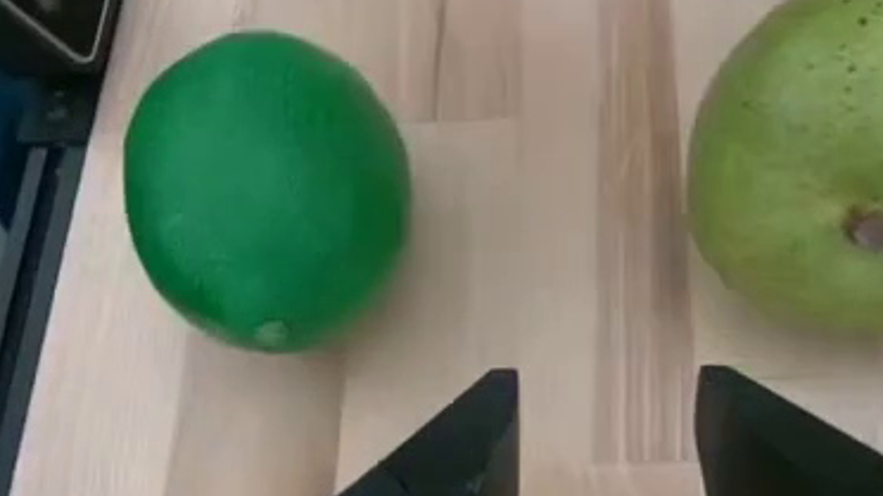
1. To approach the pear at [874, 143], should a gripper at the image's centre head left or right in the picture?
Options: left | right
right
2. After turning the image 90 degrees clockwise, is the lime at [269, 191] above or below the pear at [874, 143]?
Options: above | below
above
